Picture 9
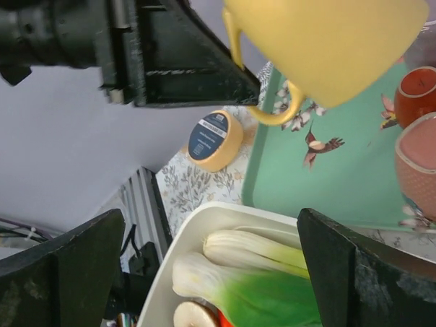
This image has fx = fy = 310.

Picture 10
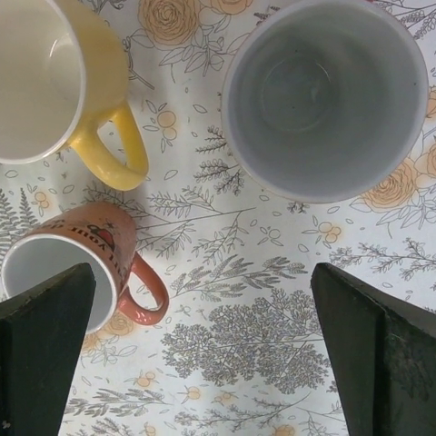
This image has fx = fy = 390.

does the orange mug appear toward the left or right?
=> Left.
